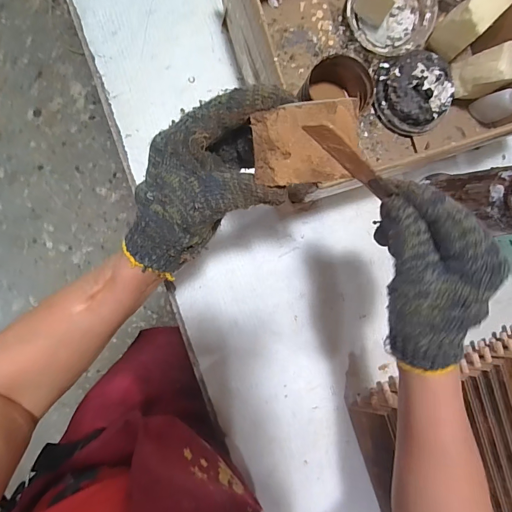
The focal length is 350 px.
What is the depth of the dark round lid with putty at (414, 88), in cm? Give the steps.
Edge pixels: (414, 50), (414, 136)
True size ≈ 10.6 cm
Size in the image = 136 - 50 = 86 px
Distance = focal length × true size / size in the image = 350 × 10.6 / 86 = 43.1 cm
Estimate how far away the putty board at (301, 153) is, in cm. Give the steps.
Edge pixels: (253, 141), (358, 141)
True size ≈ 7.0 cm
Size in the image = 358 - 253 = 105 px
Distance = focal length × true size / size in the image = 350 × 7.0 / 105 = 23.3 cm
